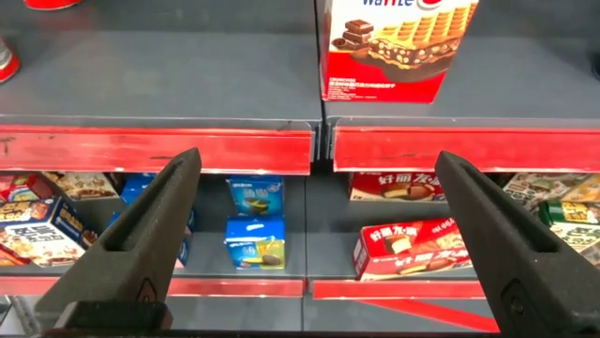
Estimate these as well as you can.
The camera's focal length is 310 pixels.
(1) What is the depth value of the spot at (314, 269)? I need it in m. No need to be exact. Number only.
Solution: 0.60
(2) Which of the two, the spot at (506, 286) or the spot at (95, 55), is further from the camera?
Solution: spot at (95, 55)
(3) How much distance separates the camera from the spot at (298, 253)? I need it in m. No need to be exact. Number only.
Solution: 0.62
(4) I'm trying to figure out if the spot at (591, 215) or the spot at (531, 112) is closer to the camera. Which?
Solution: spot at (531, 112)
